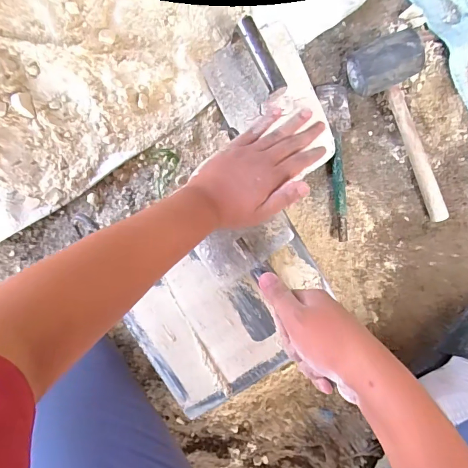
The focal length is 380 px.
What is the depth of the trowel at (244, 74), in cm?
53.5
